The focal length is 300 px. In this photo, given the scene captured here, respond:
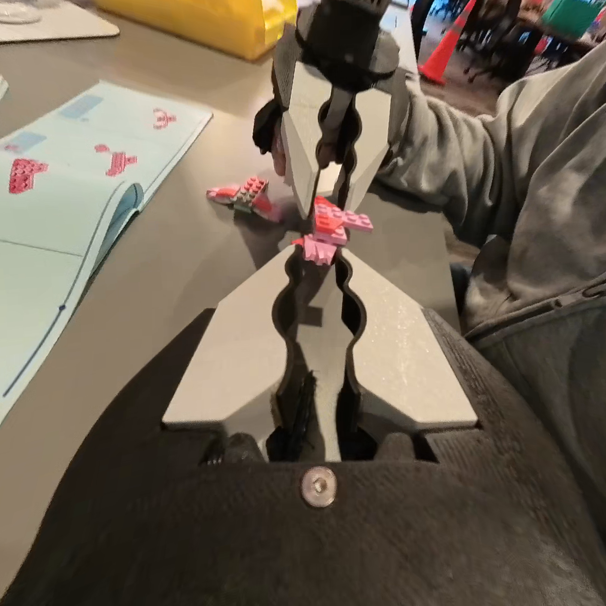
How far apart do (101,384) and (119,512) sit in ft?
0.44

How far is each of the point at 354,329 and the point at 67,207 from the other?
0.651 feet

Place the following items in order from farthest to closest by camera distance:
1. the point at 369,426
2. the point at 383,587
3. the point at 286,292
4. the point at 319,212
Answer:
the point at 319,212
the point at 286,292
the point at 369,426
the point at 383,587

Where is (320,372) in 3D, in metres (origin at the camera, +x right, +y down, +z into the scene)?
(0.012, 0.042, 0.192)

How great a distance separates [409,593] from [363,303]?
67mm

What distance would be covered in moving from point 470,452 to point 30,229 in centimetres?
24.4

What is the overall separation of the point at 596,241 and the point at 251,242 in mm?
242

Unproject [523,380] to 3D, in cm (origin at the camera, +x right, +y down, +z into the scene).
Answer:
(15.5, 5.3, 20.6)

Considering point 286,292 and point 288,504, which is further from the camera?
point 286,292

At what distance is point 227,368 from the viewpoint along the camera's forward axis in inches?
3.08

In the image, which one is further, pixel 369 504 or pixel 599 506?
pixel 599 506

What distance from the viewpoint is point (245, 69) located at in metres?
0.46

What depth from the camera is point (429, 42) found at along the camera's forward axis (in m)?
3.80

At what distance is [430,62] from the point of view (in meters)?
2.88

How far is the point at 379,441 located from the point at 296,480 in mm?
30

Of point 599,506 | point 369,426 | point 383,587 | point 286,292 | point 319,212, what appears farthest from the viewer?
point 599,506

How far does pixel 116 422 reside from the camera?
6.8cm

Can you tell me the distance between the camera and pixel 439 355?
7.8cm

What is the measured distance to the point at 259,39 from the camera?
1.503ft

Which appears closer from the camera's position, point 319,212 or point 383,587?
point 383,587

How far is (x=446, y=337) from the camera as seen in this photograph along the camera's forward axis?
8.4cm

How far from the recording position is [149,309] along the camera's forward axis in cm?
19.5

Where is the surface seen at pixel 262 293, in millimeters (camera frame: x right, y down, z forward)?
(-13, -4, 102)
